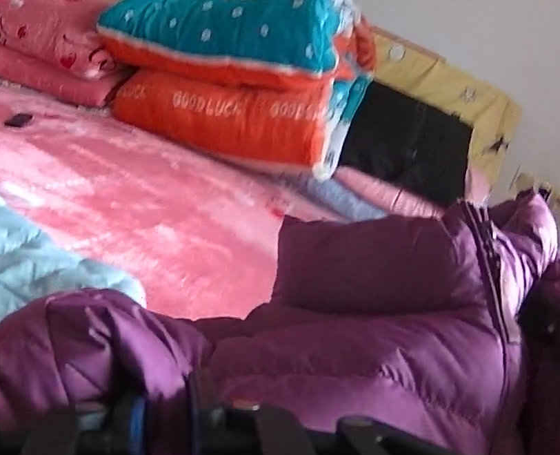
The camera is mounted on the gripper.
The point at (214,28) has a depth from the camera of 1.12 meters.
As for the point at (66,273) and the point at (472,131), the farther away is the point at (472,131).
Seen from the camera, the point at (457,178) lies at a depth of 1.31 meters.
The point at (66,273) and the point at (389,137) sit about 1.11 meters from each other.
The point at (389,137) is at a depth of 1.31 meters.
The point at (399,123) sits 1.33 meters from the camera.
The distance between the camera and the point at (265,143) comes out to 1.18 meters.
